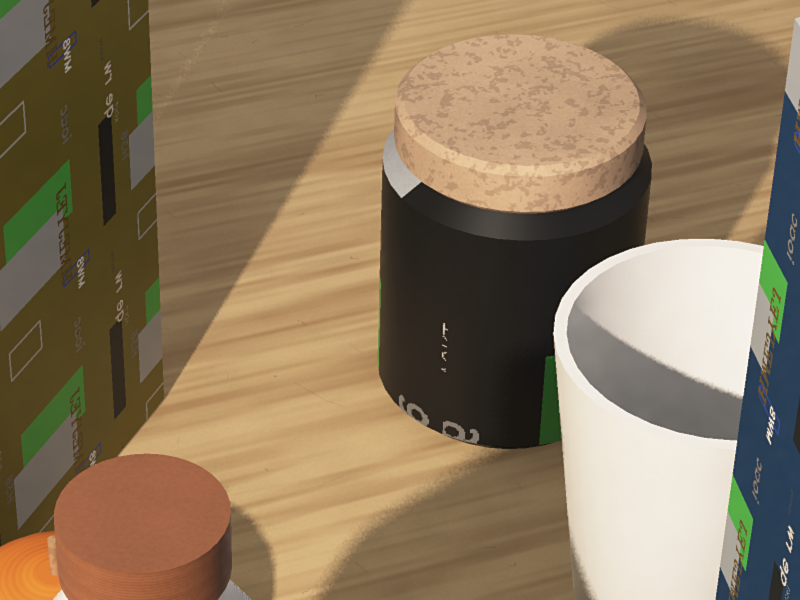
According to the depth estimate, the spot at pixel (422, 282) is 697 mm from the camera.
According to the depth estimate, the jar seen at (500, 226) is 676 mm from the camera.
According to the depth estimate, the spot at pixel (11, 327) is 639 mm from the camera.
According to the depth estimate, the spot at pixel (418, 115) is 684 mm from the camera.
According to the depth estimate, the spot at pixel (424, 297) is 699 mm from the camera.
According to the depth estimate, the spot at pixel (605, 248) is 687 mm from the camera.
